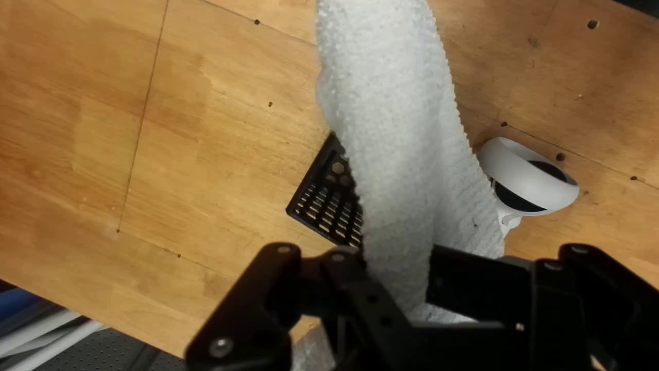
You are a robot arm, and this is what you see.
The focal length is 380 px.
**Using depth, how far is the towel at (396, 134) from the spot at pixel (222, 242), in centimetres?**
39.0

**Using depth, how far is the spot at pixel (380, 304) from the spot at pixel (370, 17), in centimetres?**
10.0

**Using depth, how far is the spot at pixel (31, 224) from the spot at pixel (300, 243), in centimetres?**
36.9

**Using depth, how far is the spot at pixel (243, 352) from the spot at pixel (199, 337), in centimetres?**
1.2

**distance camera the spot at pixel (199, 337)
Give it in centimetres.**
8.9

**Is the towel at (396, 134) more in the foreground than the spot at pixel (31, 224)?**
yes

